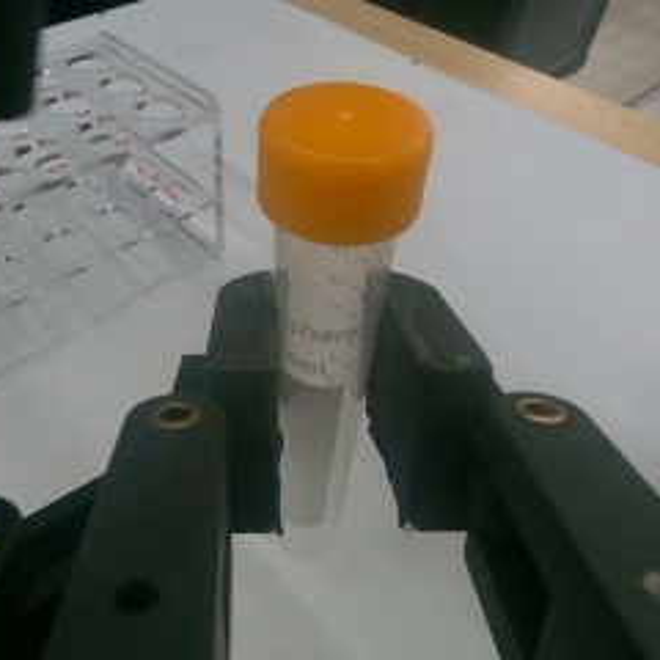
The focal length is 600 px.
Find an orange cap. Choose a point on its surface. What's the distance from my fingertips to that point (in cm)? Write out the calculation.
Where the fingertips would meet: at (327, 364), depth ≈ 11.2 cm
Orange cap: at (347, 136), depth ≈ 5.9 cm
Ahead = object depth − fingertip depth = 5.9 − 11.2 = -5.3 cm
Right of the fingertips ≈ -0.2 cm
Down from the fingertips ≈ -2.6 cm
Total distance = √(ahead² + right² + down²) = √((-5.3)² + (-0.2)² + (-2.6)²) = 5.9 cm
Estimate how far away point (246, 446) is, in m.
0.078
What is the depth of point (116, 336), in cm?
23.4
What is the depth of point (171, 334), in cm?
23.6
